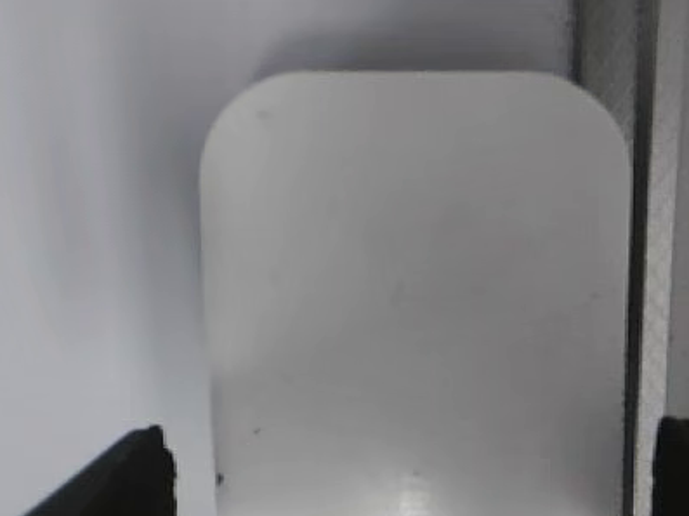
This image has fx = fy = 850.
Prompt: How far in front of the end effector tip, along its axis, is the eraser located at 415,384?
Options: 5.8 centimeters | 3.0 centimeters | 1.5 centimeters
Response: 1.5 centimeters

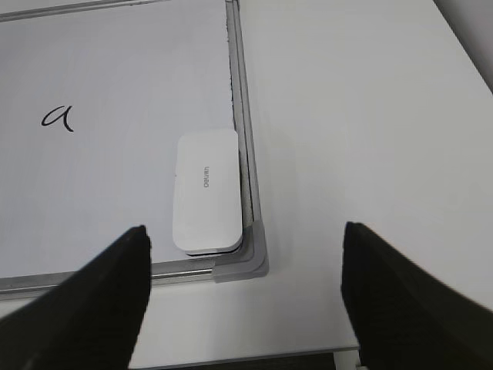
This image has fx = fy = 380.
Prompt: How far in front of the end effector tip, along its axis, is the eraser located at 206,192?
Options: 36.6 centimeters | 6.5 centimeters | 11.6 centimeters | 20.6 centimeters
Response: 20.6 centimeters

